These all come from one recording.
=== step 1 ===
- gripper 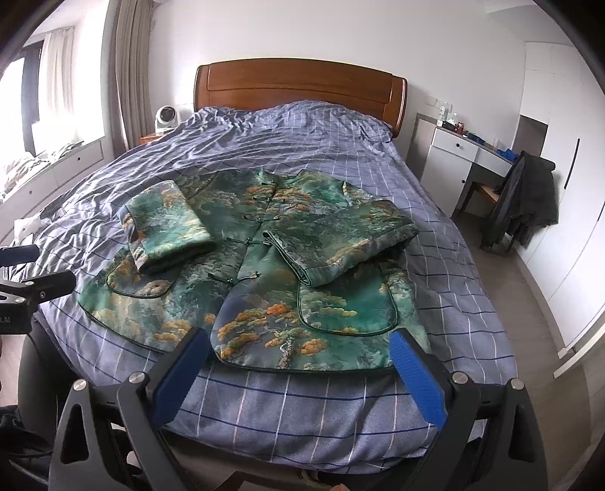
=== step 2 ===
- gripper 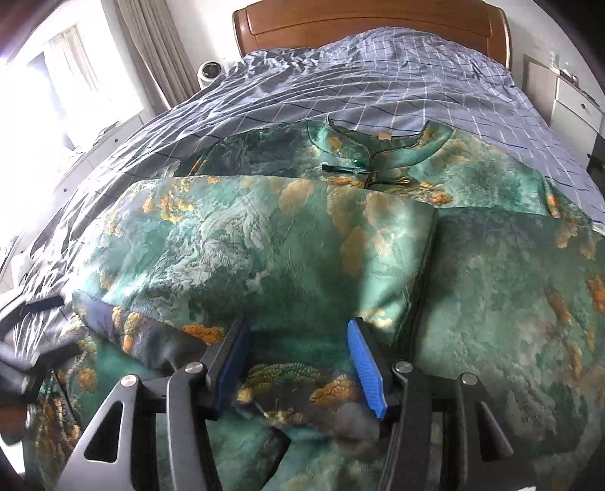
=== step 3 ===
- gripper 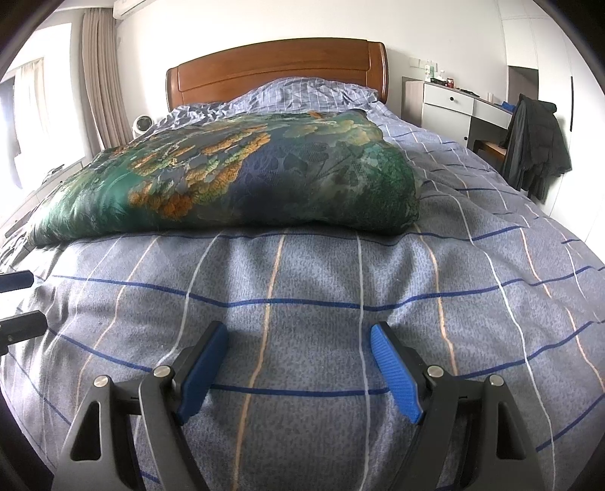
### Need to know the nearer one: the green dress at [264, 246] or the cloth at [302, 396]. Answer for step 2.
the cloth

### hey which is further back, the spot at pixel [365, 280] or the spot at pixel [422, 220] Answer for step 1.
the spot at pixel [422, 220]

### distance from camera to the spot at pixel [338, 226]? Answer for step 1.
0.443 meters

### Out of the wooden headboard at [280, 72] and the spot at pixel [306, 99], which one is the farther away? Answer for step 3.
the wooden headboard at [280, 72]

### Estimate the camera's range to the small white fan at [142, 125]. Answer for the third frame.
1.564 meters

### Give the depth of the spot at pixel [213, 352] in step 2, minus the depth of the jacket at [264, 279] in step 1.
-0.240 meters

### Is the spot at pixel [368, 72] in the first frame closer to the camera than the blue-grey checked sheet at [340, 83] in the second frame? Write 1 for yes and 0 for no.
0

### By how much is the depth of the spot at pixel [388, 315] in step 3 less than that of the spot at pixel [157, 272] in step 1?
0.221 meters

